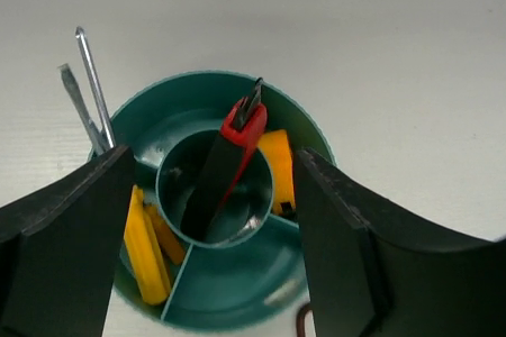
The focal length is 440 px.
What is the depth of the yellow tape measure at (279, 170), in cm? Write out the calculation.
Real span ≈ 5.1 cm
Endpoints: (271, 132), (289, 212)
Span in pixels = √((289 - 271)² + (212 - 132)²) = 82 px
Depth = focal length · real span / span in pixels = 440 · 5.1 / 82 = 27.4 cm
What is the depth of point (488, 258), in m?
0.04
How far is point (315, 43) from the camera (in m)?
0.40
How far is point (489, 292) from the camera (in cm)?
4.5
